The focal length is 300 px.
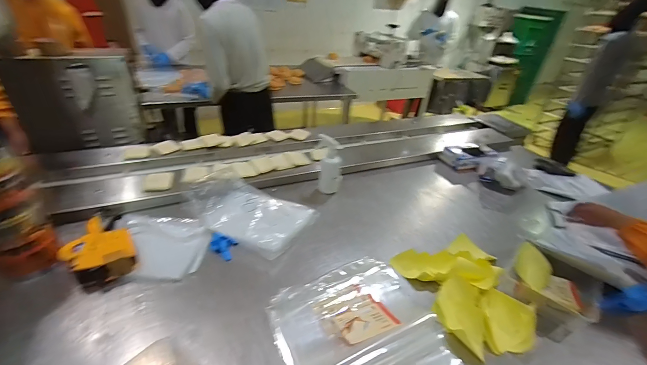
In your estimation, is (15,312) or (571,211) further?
(571,211)

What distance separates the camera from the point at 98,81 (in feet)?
3.813

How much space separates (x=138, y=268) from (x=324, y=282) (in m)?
0.473

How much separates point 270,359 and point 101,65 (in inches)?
47.95

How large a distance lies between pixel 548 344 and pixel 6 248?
1215 millimetres

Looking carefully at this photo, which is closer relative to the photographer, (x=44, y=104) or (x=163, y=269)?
(x=163, y=269)

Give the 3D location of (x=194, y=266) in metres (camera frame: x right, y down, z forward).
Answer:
(-0.342, 0.222, 0.792)

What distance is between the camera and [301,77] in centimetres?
253.9

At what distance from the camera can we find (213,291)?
29.68 inches

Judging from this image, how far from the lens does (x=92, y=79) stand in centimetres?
115.0

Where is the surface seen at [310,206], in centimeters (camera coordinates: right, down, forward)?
(-4.4, 7.9, 100.1)

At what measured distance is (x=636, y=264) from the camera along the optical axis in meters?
0.859

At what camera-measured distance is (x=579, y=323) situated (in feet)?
2.324

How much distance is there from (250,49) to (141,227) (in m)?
1.180

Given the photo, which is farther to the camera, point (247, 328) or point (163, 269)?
point (163, 269)

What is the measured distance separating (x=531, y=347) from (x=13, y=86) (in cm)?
171.5

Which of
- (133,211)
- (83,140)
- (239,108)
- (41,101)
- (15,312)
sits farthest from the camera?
(239,108)

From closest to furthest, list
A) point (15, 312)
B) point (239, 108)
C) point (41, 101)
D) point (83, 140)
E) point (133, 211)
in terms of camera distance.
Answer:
1. point (15, 312)
2. point (133, 211)
3. point (41, 101)
4. point (83, 140)
5. point (239, 108)

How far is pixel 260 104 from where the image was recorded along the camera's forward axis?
5.938ft

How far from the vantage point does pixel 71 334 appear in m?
0.605

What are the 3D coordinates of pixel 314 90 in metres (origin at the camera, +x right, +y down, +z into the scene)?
(-0.073, -0.783, 2.556)

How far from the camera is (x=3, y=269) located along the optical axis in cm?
65.0

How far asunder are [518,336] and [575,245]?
20.51 inches
